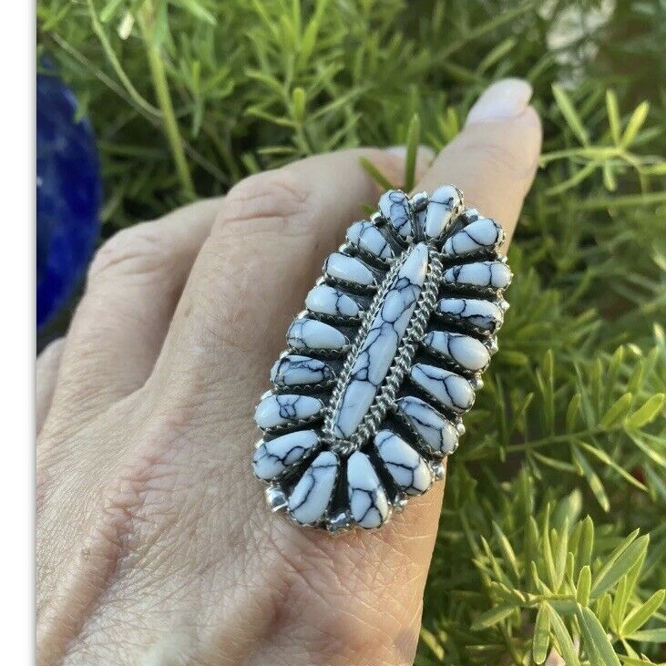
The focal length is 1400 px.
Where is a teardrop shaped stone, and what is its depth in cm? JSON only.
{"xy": [314, 489], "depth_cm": 20.8}
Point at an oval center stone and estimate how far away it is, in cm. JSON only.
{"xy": [379, 343], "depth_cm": 21.0}
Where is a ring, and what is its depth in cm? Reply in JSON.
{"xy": [382, 363], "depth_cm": 20.9}
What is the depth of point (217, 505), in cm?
22.3
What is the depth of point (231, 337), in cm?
23.6
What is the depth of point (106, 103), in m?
0.281
